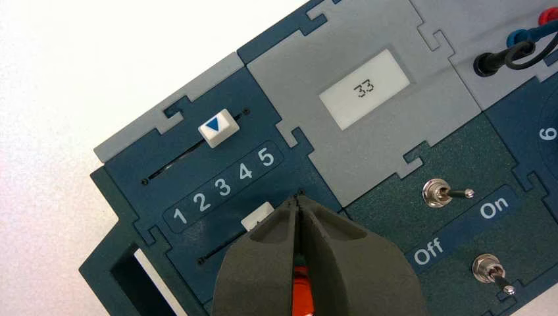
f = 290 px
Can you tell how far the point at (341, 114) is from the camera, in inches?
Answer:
Around 6.5 inches.
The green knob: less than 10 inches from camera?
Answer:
Not in view.
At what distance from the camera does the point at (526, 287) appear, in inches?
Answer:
Around 6.6 inches.
